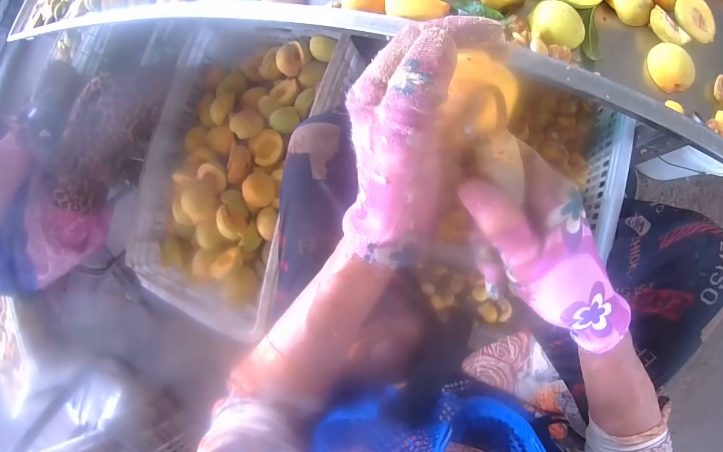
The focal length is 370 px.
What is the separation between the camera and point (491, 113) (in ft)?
0.618

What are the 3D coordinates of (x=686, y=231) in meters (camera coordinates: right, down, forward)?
(0.282, 0.004, 0.230)

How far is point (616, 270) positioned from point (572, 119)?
356mm

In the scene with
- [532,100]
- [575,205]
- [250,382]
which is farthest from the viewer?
[532,100]

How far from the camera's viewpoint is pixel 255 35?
2.119 ft

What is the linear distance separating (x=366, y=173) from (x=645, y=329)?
0.883ft

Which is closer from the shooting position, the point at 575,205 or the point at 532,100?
the point at 575,205

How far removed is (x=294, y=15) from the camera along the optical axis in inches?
14.02

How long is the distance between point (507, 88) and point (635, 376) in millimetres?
221

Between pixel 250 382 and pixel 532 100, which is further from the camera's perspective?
pixel 532 100

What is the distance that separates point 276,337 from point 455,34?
24.3 centimetres

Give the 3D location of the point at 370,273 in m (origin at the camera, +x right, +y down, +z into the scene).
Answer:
(0.006, 0.030, 0.233)

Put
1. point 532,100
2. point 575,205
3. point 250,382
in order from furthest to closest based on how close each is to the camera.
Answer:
point 532,100, point 250,382, point 575,205

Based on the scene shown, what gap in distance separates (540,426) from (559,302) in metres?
0.196

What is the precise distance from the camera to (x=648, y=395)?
20.2 cm

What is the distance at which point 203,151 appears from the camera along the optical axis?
0.624m

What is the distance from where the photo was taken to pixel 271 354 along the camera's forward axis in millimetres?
274

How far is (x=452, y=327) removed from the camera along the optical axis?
0.382 metres

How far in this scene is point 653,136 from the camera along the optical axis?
13.67 inches

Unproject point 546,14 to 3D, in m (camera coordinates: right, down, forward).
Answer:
(0.173, -0.212, 0.286)

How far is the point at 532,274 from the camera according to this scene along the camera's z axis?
180 millimetres

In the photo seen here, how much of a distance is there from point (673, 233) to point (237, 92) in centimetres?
70.2

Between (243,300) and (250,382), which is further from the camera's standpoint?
(243,300)
